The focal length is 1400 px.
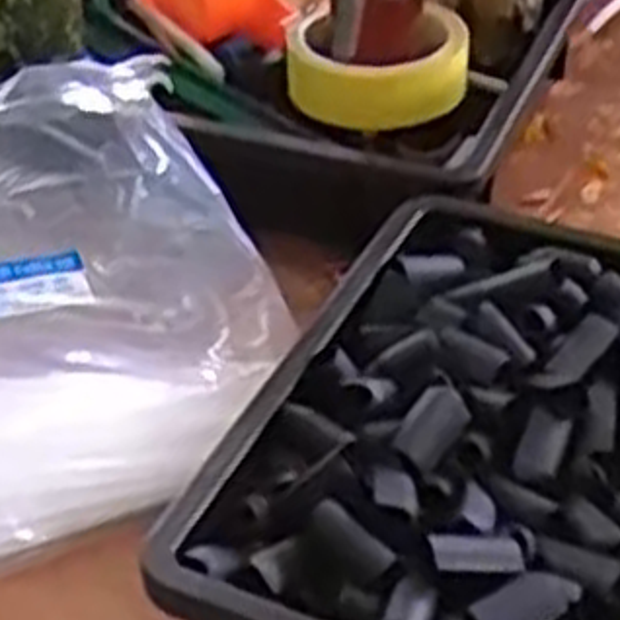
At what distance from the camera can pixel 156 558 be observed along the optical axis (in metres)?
0.46

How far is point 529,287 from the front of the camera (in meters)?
0.57

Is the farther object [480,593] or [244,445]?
[244,445]

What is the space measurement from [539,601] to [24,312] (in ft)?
0.83

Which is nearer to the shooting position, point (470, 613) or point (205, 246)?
point (470, 613)

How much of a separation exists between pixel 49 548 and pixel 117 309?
117mm

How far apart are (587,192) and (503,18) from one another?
0.11m

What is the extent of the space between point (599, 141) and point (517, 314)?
23.9 cm

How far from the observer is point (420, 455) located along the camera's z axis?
0.51 meters

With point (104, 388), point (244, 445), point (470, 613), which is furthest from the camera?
point (104, 388)

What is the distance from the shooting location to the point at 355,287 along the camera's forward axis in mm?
577

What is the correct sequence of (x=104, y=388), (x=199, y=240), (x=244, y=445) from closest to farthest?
(x=244, y=445) → (x=104, y=388) → (x=199, y=240)

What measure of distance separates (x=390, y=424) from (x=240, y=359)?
0.11 m

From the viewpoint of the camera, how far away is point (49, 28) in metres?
0.73

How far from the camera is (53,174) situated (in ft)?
2.06

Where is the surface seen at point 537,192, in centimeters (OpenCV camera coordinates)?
(11.5, -6.1, 73.2)

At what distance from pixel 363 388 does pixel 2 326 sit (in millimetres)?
173

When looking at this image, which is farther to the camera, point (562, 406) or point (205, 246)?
point (205, 246)

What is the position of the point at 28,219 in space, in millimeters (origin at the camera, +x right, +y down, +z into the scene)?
(-127, -40, 623)

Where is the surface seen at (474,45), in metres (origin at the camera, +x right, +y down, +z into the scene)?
(0.090, -0.145, 0.773)

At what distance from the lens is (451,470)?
0.52 m

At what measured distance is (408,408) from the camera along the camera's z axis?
0.52 m

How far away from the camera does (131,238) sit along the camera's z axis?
636 millimetres
